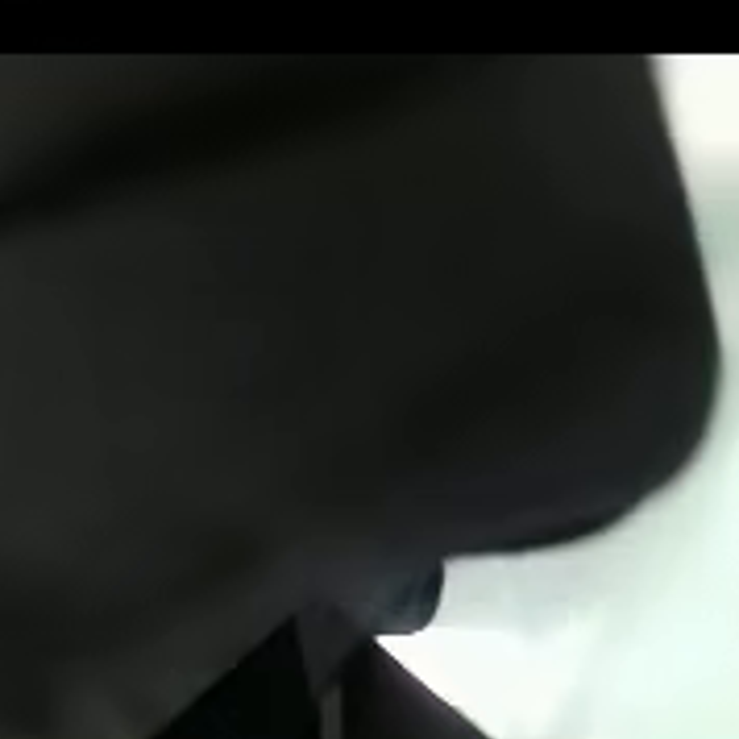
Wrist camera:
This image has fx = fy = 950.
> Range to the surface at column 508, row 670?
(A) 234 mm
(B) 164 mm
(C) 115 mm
A
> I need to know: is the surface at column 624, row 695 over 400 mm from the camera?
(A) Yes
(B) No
B
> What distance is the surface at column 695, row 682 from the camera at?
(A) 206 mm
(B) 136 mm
A
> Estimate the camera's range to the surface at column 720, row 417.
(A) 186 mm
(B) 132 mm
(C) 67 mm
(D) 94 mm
A
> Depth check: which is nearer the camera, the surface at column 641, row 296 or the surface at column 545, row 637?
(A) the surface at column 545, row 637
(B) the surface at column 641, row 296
B
